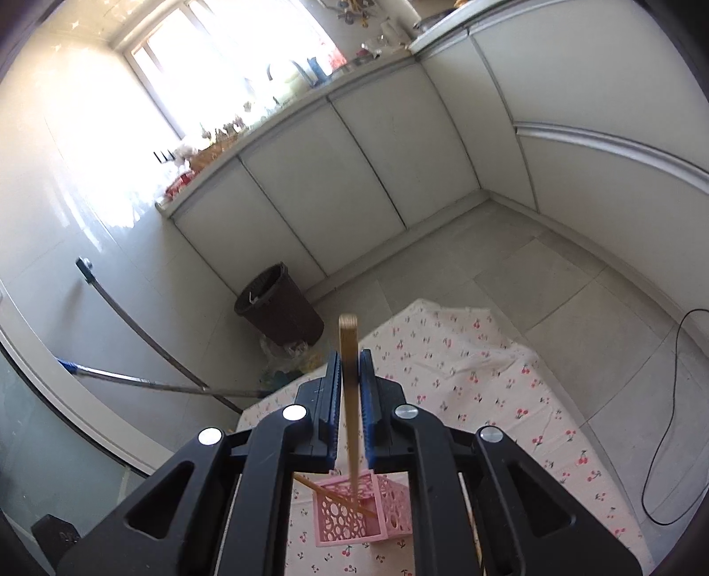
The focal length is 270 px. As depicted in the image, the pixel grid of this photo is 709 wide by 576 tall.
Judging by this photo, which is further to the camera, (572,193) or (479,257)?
(479,257)

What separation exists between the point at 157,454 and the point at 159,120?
1778 millimetres

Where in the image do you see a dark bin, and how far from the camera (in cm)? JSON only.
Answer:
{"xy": [278, 306], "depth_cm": 92.9}

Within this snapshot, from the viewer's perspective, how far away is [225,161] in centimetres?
88.2

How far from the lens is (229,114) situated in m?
1.25

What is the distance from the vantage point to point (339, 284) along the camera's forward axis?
1.25 metres

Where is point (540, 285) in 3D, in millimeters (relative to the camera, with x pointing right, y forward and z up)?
(561, 661, 22)

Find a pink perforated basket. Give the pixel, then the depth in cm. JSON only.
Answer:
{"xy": [336, 523], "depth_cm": 21.4}

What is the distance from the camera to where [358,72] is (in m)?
0.77

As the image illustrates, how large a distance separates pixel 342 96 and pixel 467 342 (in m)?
0.93

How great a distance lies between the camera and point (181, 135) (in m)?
1.28

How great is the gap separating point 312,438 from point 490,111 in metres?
0.95

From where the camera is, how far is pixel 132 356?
539mm

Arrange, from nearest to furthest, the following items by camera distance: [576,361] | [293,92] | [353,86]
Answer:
1. [576,361]
2. [353,86]
3. [293,92]

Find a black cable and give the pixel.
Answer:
(673,402)

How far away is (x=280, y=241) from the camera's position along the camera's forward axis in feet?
3.58

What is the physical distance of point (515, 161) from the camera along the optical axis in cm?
69.9

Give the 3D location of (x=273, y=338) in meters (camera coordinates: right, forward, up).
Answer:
(-0.293, 1.014, -0.176)

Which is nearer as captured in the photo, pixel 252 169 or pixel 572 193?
pixel 572 193

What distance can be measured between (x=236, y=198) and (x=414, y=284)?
767 millimetres
